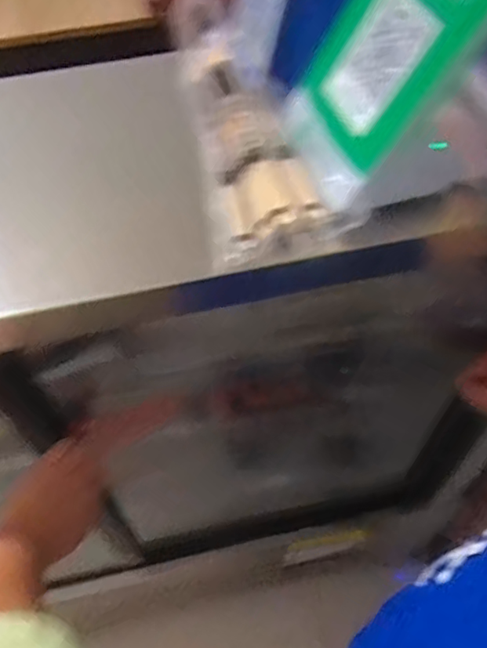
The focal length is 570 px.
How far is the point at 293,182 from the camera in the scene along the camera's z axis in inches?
16.31

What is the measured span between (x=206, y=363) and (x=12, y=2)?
1721 millimetres

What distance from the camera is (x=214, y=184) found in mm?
419

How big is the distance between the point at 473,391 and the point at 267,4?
404 mm

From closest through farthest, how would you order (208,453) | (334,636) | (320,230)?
(320,230), (208,453), (334,636)

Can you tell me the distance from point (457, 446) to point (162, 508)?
0.561 meters

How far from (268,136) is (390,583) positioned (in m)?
1.114

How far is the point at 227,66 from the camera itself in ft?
1.530

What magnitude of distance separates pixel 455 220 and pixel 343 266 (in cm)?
8.4

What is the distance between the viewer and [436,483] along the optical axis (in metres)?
0.968

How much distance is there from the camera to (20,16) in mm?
1850

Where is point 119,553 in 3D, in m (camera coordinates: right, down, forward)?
(-0.210, 0.390, 0.942)

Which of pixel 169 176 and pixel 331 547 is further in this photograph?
pixel 331 547

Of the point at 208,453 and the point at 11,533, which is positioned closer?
the point at 11,533

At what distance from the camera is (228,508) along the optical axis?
110.4cm

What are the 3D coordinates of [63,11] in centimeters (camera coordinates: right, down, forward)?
(-57.7, -99.7, 183.5)

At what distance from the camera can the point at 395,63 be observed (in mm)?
352

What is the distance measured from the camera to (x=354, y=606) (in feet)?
4.212

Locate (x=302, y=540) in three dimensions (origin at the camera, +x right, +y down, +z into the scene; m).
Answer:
(0.109, 0.402, 1.038)

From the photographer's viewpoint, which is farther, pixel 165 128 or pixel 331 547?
pixel 331 547

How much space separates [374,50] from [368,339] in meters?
0.377

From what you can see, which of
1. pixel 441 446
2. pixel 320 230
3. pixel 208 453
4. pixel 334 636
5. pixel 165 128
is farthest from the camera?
pixel 334 636

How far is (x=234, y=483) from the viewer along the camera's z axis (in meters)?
1.083
